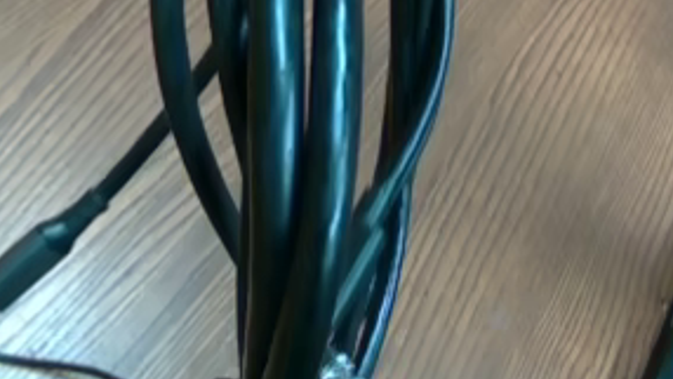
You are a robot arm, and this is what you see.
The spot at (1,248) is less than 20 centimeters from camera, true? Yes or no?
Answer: No
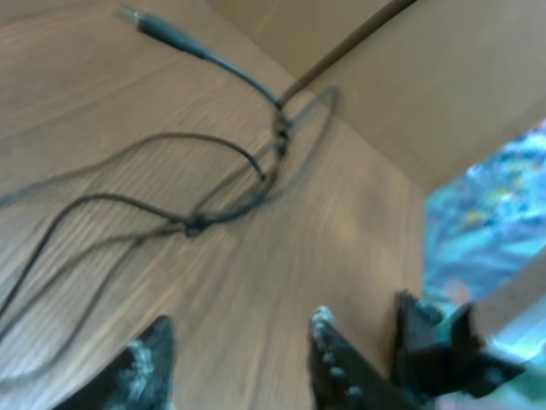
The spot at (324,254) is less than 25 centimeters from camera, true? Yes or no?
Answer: No
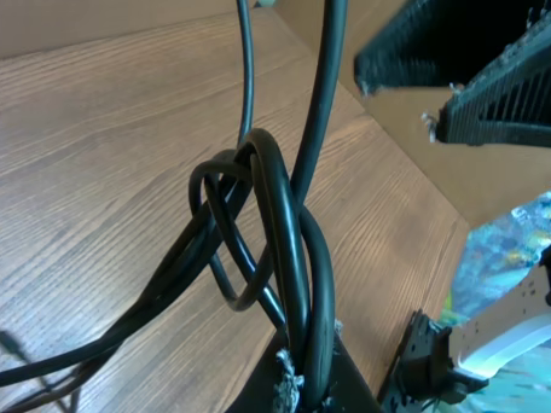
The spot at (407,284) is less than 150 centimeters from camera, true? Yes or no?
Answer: Yes
